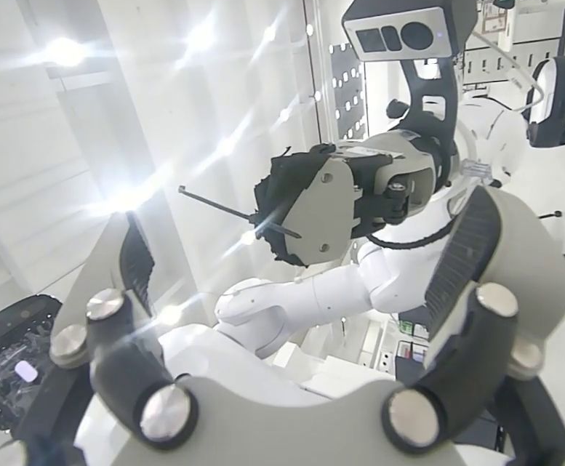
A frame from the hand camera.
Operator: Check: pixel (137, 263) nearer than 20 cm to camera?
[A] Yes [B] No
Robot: A
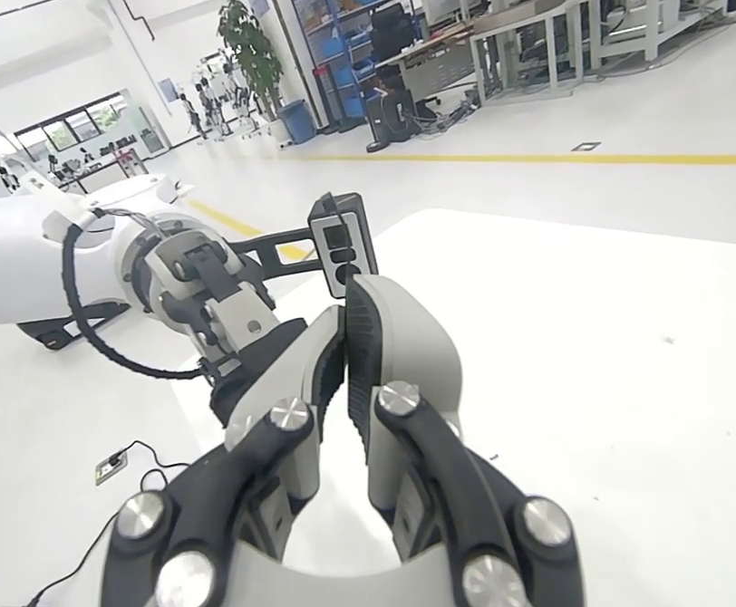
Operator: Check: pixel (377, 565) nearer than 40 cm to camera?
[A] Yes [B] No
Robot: A
